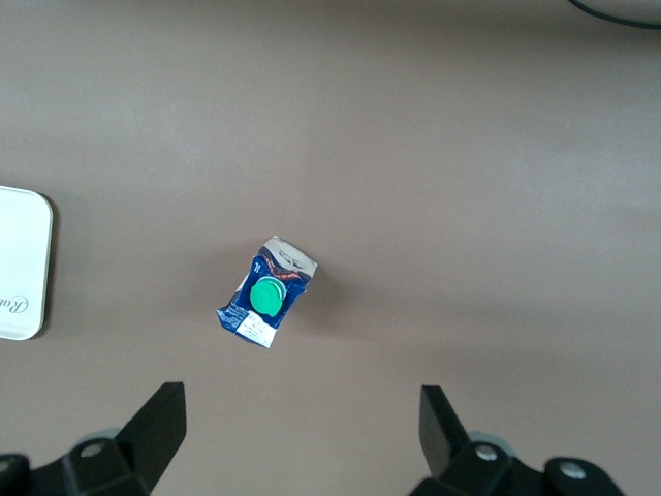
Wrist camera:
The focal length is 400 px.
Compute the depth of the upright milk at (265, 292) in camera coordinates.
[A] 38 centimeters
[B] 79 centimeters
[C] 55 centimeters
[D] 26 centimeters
A
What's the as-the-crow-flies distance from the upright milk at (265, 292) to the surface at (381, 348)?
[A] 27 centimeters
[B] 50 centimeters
A
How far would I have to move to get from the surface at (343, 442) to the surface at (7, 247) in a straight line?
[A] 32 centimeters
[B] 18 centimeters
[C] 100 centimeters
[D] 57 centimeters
D
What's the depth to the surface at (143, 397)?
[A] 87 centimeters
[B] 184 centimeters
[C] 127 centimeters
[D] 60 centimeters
D
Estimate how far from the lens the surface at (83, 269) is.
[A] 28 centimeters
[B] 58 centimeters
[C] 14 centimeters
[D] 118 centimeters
B
